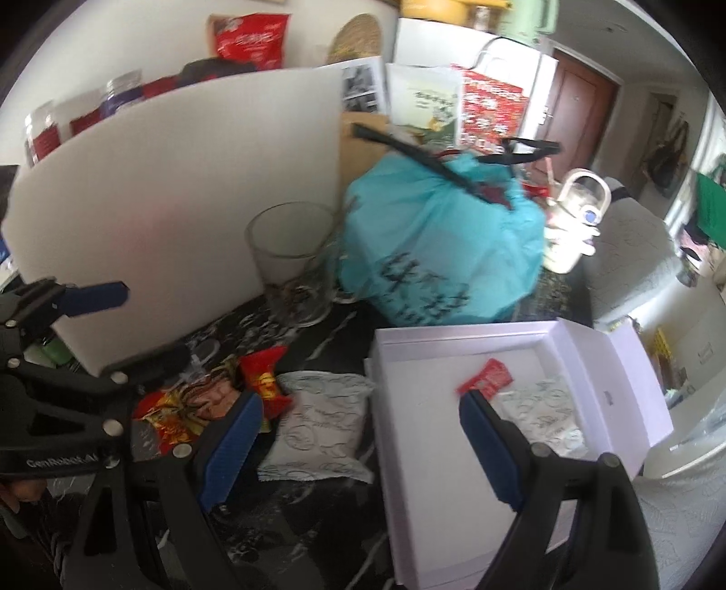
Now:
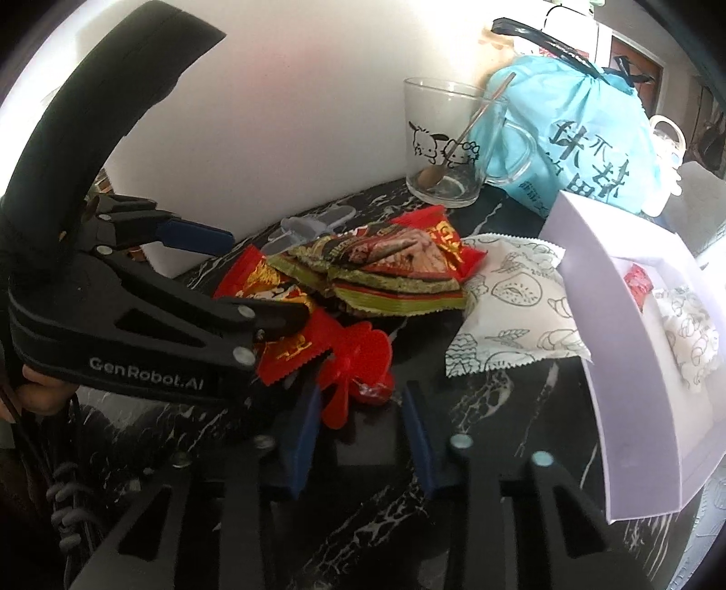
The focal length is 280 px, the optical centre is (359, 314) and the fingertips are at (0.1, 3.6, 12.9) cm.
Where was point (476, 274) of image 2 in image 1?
[286, 413]
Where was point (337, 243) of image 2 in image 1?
[187, 391]
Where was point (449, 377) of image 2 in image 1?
[260, 481]
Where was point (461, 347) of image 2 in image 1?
[265, 467]
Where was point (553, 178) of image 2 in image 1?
[386, 304]
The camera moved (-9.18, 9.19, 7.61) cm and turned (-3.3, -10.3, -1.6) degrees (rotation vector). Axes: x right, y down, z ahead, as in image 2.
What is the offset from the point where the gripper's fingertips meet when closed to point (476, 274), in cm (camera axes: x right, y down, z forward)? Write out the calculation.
In image 1: (286, 413)
Lens distortion: too large to triangulate
Depth by eye ≈ 15.3 cm
Right of the camera ≈ 6.9 cm
Down from the camera ≈ -2.3 cm
Offset = (right, down, depth) − fingertips = (6.9, -2.3, 15.3) − (0.1, 3.6, 12.9) = (6.8, -5.9, 2.4) cm
Would closing now pinch that exact spot? no
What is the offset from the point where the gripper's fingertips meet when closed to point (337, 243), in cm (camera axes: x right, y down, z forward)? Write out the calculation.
In image 1: (187, 391)
Lens distortion: too large to triangulate
Depth by eye ≈ 14.2 cm
Right of the camera = (x − centre x) × depth ÷ focal length = (337 − 359) × 14.2 ÷ 280 = -1.1 cm
Down from the camera = (y − centre y) × depth ÷ focal length = (243 − 314) × 14.2 ÷ 280 = -3.6 cm
Offset = (right, down, depth) − fingertips = (-1.1, -3.6, 14.2) − (0.1, 3.6, 12.9) = (-1.2, -7.2, 1.3) cm
Would closing now pinch that exact spot? no
